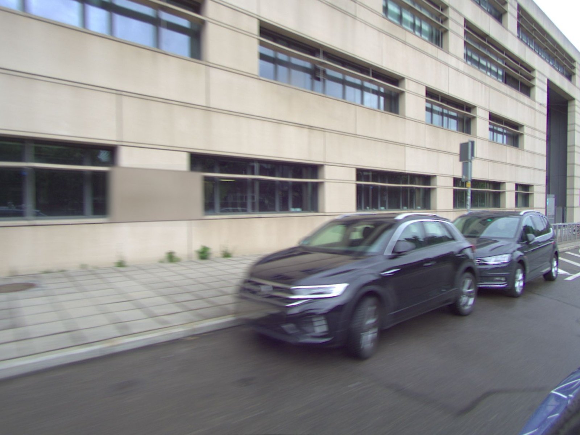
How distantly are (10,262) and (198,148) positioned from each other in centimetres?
500

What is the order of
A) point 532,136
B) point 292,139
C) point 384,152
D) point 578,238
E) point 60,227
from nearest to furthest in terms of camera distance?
point 60,227, point 292,139, point 384,152, point 578,238, point 532,136

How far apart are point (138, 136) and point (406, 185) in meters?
12.2

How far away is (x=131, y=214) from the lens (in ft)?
28.7

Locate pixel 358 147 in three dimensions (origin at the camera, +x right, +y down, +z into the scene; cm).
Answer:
(273, -268, 1449)

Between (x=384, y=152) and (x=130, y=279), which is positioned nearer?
(x=130, y=279)

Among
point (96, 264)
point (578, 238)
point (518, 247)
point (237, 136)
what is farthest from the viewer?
point (578, 238)

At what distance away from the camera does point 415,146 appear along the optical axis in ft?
56.6

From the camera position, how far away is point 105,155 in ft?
28.7

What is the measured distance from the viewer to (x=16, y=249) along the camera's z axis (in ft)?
23.6

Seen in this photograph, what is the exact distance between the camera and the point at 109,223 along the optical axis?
8.39 m

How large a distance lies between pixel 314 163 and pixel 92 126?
7294mm

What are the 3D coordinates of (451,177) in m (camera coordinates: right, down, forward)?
(8.60, -2.05, 19.63)

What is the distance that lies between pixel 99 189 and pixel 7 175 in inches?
73.0

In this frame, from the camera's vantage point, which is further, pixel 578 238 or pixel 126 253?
pixel 578 238

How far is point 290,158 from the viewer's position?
1213cm

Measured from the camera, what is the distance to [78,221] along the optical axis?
8.32 m

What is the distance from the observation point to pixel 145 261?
8965 millimetres

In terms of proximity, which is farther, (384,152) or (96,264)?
(384,152)

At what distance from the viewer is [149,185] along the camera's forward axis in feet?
29.5

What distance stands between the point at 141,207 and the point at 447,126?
16336 mm

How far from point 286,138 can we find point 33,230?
758 cm

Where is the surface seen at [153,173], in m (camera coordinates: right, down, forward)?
(-3.49, -1.09, 9.04)
